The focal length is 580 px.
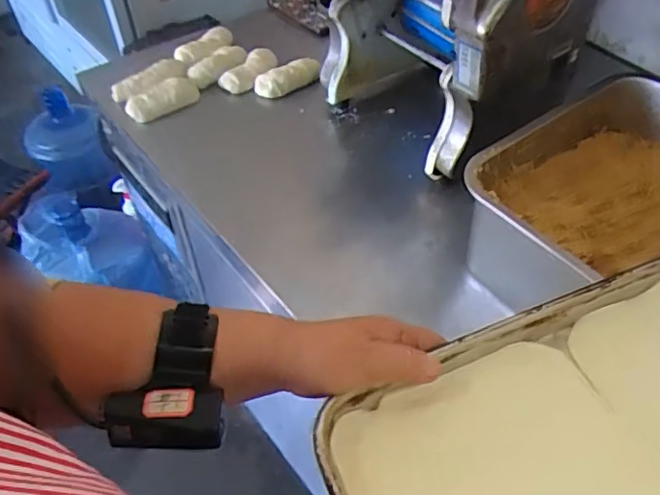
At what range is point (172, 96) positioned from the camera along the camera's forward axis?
36.06 inches

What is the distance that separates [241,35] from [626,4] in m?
0.722

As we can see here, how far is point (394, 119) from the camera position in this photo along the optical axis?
0.908m

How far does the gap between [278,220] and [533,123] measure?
1.361 feet

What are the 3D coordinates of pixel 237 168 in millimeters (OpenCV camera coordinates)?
(-147, -127, 941)

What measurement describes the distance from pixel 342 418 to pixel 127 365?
144 millimetres

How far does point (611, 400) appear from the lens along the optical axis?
401mm

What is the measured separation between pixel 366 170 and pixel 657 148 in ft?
1.357

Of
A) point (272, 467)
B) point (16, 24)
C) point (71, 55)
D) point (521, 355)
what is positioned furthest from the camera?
point (16, 24)

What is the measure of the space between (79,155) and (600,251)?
1.297 m

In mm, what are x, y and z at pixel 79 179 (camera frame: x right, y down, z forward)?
(-668, -181, 1597)

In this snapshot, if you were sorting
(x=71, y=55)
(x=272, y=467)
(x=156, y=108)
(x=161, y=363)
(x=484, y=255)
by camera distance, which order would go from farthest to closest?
(x=71, y=55), (x=272, y=467), (x=156, y=108), (x=484, y=255), (x=161, y=363)

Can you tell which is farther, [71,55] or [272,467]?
[71,55]

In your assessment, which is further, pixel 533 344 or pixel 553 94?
pixel 553 94

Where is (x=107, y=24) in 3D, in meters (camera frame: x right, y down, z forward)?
(-0.572, -0.577, 1.542)

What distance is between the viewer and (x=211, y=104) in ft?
3.097

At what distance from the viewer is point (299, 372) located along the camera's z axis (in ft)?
1.252

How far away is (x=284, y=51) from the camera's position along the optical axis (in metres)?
1.171

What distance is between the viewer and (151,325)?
0.390 metres

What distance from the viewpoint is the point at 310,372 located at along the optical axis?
0.381 m

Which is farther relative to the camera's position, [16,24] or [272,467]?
[16,24]

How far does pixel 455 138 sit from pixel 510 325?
0.393 m

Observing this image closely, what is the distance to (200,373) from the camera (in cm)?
38.2
